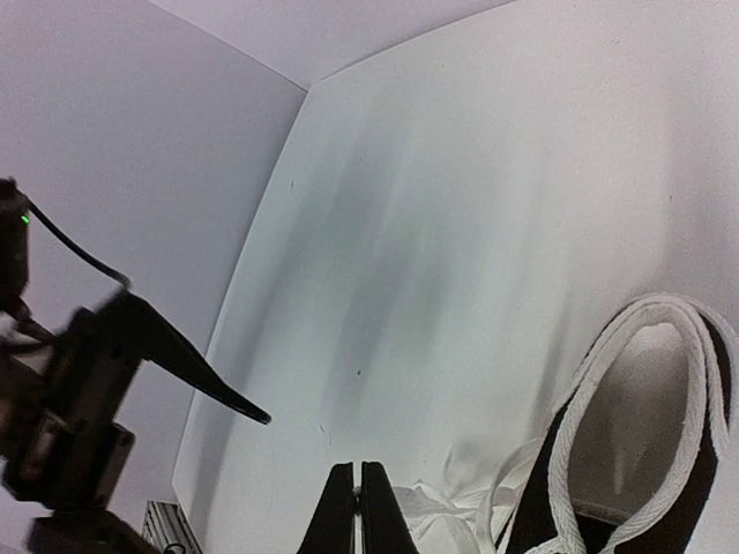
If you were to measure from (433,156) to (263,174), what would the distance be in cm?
35.4

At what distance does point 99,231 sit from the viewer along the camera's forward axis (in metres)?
0.462

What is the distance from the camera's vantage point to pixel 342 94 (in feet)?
1.663

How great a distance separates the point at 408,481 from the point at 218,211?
0.470 meters

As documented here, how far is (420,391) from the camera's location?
0.257 metres

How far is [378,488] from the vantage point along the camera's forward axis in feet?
0.255

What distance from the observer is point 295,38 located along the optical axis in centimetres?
48.9

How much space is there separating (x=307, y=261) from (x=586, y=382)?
340 millimetres

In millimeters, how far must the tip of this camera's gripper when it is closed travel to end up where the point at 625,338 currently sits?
86

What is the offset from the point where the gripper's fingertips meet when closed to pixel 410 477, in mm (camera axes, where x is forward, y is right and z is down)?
(145, 33, 79)

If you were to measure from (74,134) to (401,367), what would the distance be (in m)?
0.513

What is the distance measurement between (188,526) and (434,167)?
56.9cm

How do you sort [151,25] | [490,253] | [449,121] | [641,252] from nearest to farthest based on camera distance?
[641,252]
[490,253]
[449,121]
[151,25]

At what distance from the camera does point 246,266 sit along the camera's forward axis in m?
0.551

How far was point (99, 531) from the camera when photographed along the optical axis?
5.36 inches

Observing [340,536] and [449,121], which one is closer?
[340,536]

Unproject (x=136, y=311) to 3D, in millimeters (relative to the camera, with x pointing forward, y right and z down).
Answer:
(166, -105, 16)

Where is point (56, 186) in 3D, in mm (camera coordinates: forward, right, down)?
(415, -410, -123)

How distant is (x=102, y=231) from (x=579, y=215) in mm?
548

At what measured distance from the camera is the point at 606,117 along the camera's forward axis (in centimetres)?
20.7

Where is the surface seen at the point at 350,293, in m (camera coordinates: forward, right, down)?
(0.349, -0.010, 0.014)

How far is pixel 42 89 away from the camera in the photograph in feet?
1.233

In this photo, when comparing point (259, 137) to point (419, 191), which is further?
point (259, 137)

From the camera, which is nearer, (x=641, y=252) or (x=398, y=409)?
(x=641, y=252)

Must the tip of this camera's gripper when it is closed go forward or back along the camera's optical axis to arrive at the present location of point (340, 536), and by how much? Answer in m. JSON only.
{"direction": "back", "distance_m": 0.031}

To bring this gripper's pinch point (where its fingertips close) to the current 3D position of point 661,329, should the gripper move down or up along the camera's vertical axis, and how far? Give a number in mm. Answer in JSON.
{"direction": "up", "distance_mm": 27}

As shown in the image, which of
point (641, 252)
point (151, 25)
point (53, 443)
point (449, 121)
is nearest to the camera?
point (53, 443)
